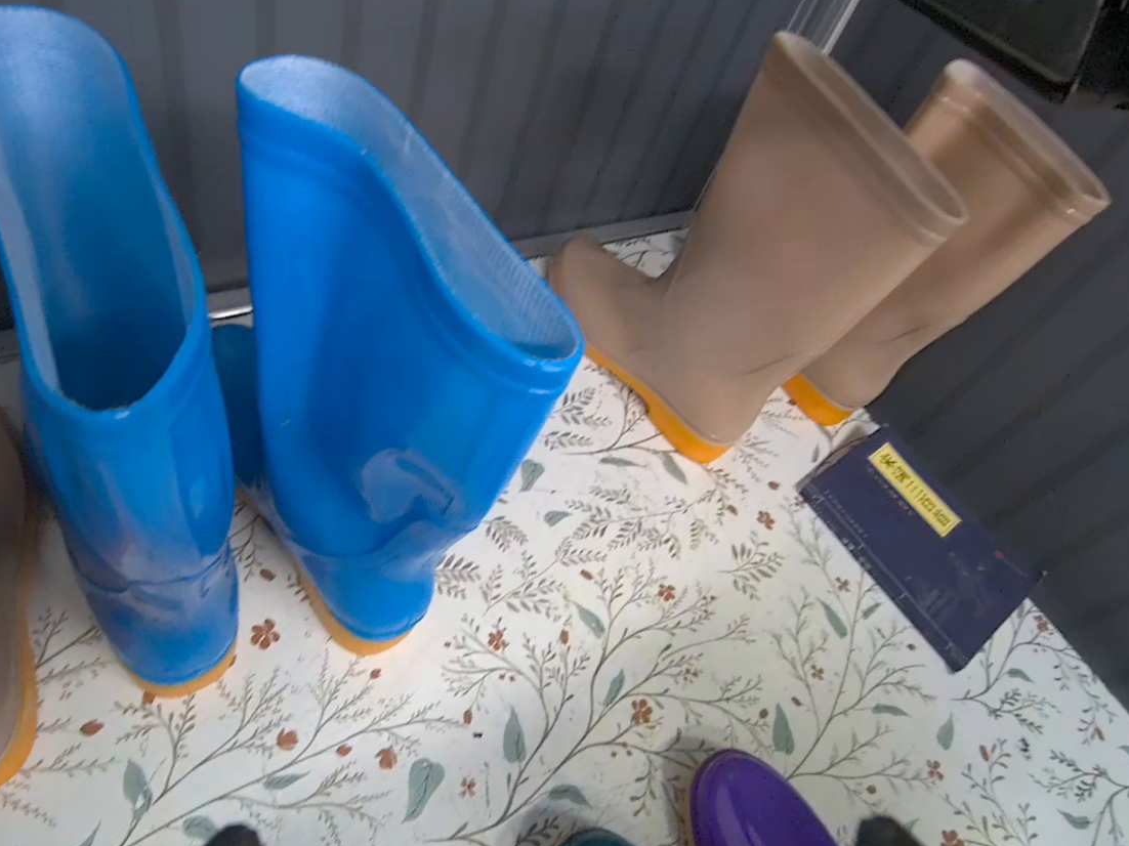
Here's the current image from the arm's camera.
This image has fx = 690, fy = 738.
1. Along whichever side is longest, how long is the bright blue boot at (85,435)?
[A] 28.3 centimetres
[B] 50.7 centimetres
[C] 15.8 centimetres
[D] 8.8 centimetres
[A]
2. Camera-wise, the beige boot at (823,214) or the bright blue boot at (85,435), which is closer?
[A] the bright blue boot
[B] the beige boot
[A]
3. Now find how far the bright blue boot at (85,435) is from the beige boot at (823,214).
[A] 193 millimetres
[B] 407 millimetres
[B]
